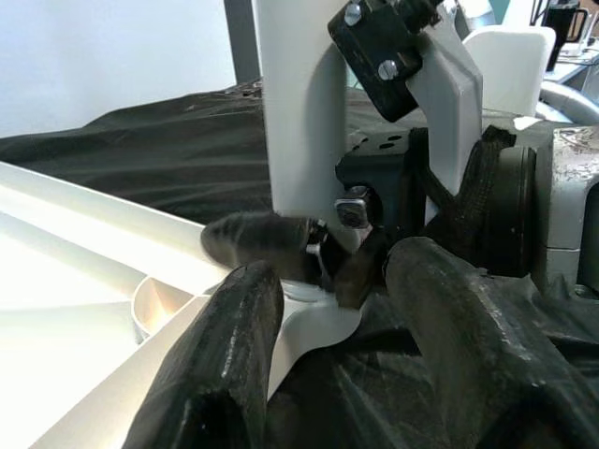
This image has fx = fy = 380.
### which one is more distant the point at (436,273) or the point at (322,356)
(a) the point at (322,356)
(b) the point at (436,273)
(a)

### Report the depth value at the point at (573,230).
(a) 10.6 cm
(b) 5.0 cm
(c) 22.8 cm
(a)

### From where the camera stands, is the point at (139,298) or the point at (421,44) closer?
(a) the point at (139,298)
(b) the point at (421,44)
(b)

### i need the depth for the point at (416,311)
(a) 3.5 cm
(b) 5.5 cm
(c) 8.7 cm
(c)

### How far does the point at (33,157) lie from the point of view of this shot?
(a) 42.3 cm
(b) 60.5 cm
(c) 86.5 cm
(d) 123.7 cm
(a)

